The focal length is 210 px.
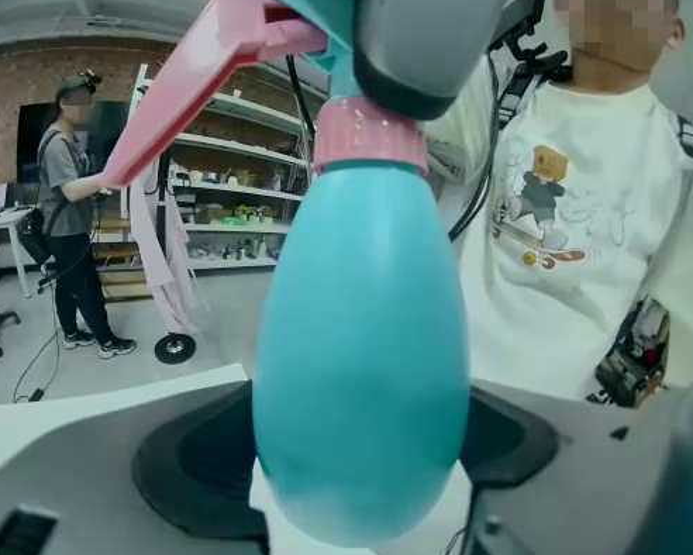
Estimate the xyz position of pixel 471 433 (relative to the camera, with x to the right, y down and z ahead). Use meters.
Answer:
(0.048, 0.061, 0.064)

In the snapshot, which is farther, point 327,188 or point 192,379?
point 192,379

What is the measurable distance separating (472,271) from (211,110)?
3047 mm

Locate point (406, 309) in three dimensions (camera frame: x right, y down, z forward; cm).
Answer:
(1.7, 0.9, 5.7)

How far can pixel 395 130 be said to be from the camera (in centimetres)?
6.1

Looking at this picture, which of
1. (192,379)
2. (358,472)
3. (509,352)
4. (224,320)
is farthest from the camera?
(224,320)

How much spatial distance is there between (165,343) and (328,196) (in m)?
1.92

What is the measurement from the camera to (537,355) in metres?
0.17

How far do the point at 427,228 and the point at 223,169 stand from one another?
9.773ft

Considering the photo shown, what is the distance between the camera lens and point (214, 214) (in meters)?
2.35

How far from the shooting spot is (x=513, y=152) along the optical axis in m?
0.20

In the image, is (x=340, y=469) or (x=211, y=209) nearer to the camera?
(x=340, y=469)

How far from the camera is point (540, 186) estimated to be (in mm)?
177

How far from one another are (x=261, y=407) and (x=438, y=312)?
6.9 centimetres

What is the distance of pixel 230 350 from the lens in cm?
157.1

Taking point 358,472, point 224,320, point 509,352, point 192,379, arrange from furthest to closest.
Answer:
1. point 224,320
2. point 192,379
3. point 509,352
4. point 358,472

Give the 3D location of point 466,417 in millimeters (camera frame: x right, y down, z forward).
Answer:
(46, 54, 66)

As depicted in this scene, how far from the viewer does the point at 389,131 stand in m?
0.06

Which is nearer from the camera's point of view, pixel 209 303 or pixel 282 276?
pixel 282 276

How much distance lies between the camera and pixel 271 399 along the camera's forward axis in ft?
0.20

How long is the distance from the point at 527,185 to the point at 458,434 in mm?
268

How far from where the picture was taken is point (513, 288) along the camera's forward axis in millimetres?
197

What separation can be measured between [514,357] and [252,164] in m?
3.10
